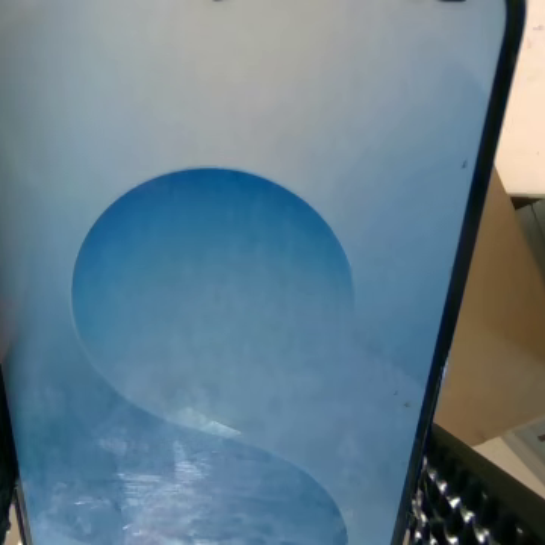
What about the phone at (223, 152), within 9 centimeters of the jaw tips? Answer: Yes.
